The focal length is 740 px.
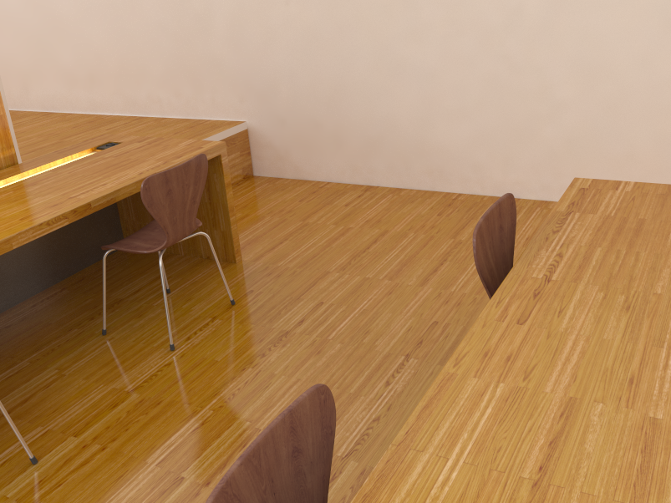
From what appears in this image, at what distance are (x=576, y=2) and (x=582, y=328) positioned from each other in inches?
101

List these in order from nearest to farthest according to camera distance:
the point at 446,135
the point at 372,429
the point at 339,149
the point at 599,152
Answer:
1. the point at 372,429
2. the point at 599,152
3. the point at 446,135
4. the point at 339,149

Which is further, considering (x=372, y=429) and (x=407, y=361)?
(x=407, y=361)

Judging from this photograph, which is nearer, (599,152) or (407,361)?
(407,361)

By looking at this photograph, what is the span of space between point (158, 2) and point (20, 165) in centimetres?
198

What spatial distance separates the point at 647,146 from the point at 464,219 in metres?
1.00

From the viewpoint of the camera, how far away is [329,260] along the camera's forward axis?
11.8ft

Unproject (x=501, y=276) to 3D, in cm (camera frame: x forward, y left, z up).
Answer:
(217, -49, -7)

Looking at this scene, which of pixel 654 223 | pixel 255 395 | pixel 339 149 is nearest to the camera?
pixel 654 223

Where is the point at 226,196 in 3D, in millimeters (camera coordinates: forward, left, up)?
(3532, 520, 260)

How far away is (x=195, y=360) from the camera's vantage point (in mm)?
2833

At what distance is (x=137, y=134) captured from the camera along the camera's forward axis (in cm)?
480

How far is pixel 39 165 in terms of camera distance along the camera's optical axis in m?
3.32

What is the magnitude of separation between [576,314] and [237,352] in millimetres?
1516

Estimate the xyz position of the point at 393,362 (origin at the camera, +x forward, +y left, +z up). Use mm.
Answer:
(2704, -211, -404)

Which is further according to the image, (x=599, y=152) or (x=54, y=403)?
(x=599, y=152)

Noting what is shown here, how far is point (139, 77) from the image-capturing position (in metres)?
5.20

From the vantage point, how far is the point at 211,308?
127 inches

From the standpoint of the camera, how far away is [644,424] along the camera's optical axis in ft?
4.28

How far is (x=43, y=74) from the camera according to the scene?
5627 mm

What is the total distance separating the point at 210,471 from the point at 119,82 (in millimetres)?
3780

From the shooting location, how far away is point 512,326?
1664 mm

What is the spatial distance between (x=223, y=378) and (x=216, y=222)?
1.12 metres
